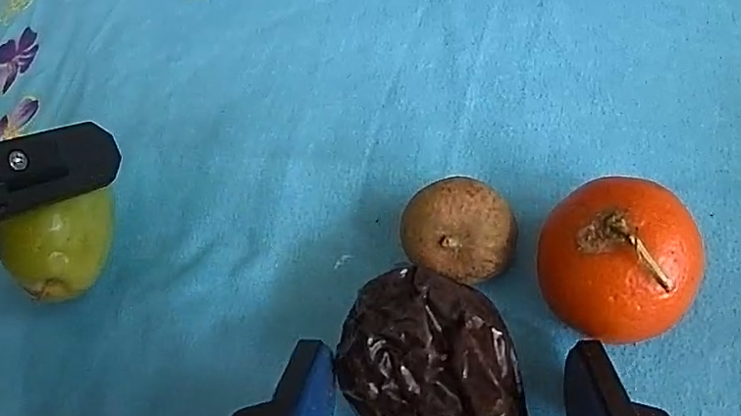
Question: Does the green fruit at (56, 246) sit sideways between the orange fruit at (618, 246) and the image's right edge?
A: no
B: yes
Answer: A

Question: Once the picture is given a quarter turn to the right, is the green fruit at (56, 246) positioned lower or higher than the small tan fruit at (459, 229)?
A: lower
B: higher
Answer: B

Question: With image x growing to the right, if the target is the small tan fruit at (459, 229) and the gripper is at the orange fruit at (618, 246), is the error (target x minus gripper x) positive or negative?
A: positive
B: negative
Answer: B

